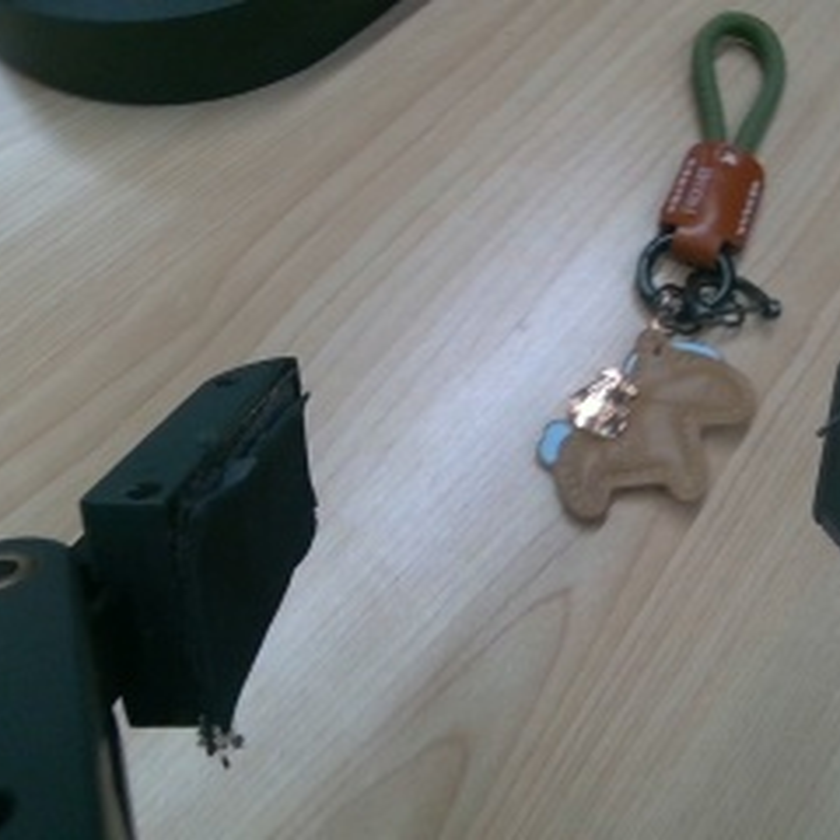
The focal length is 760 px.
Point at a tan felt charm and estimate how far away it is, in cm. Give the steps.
Pixel: (694, 393)
Endpoints: (573, 513), (724, 362)
Apparent size = √((724 - 573)² + (513 - 362)²) = 214 px
Real size ≈ 5.7 cm
Depth = focal length · real size / apparent size = 760 · 5.7 / 214 = 20.2 cm
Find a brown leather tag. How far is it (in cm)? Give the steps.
Pixel: (715, 194)
Endpoints: (674, 190), (752, 221)
Apparent size = √((752 - 674)² + (221 - 190)²) = 84 px
Real size ≈ 2.4 cm
Depth = focal length · real size / apparent size = 760 · 2.4 / 84 = 21.7 cm
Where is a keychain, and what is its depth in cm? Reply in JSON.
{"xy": [628, 439], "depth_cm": 19.2}
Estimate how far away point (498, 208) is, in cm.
22.7
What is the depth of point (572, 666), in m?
0.17
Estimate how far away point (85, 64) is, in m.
0.23
